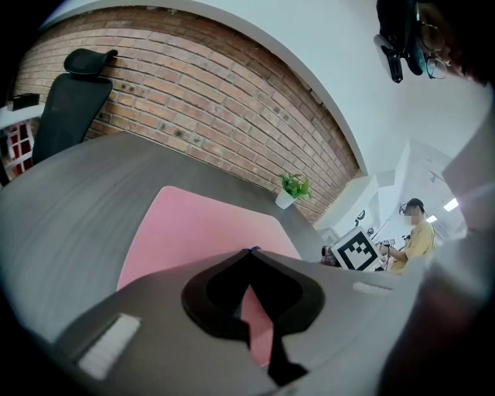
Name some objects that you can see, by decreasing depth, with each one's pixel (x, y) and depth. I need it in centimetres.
1. potted green plant: [293, 188], 62.6 cm
2. pink placemat: [179, 227], 21.9 cm

